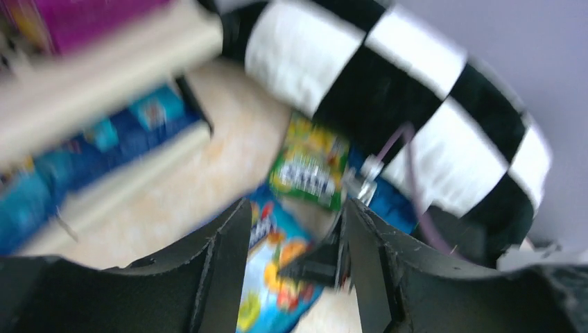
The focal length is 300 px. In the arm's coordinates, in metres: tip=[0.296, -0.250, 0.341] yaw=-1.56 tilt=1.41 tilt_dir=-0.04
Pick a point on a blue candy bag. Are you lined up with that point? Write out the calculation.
Blue candy bag: pixel (278, 298)
Where the gripper would land if lowered vertically: (227, 292)
Error right in the picture ≈ 0.060 m
Error up in the picture ≈ -0.012 m
Picture right, in the arm's axes = (cos(yaw), sin(yaw)) = (cos(-1.56), sin(-1.56)) = (0.011, -1.000)
Picture up, in the arm's axes = (-sin(yaw), cos(yaw)) = (1.000, 0.011)
Move = error right × picture right + error up × picture up = 0.060 × (0.011, -1.000) + (-0.012) × (1.000, 0.011) = (-0.011, -0.060) m
New position = tip + move = (0.296, -0.250) + (-0.011, -0.060) = (0.285, -0.310) m
Length of the move = √((-0.011)² + (-0.060)²) = 0.061 m
Lined up (within 0.02 m)? 0.061 ≥ 0.02, so no
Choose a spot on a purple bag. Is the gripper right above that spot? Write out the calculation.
Purple bag: pixel (62, 24)
Where the gripper would land if lowered vertically: (227, 292)
Error right in the picture ≈ -0.164 m
Error up in the picture ≈ 0.133 m
Picture right, in the arm's axes = (cos(yaw), sin(yaw)) = (cos(-1.56), sin(-1.56)) = (0.011, -1.000)
Picture up, in the arm's axes = (-sin(yaw), cos(yaw)) = (1.000, 0.011)
Move = error right × picture right + error up × picture up = -0.164 × (0.011, -1.000) + 0.133 × (1.000, 0.011) = (0.131, 0.165) m
New position = tip + move = (0.296, -0.250) + (0.131, 0.165) = (0.427, -0.085) m
Length of the move = √(0.131² + 0.165²) = 0.211 m
Lined up (within 0.02 m)? 0.211 ≥ 0.02, so no
